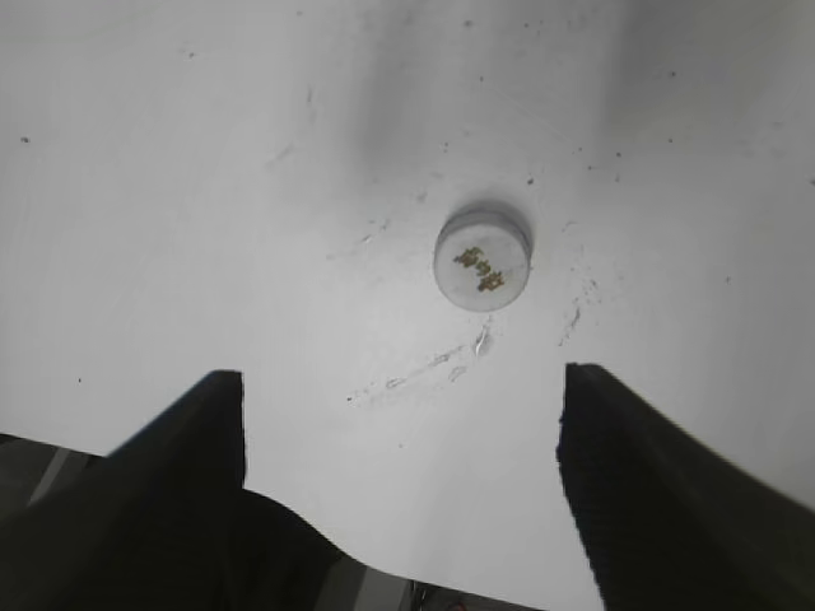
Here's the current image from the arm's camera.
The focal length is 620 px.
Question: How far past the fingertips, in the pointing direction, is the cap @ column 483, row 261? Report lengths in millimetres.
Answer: Approximately 68 millimetres.

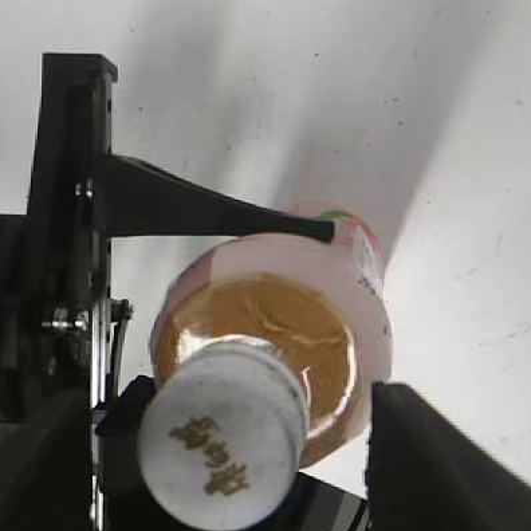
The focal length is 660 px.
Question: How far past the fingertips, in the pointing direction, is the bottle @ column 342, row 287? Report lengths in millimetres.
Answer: Approximately 43 millimetres.

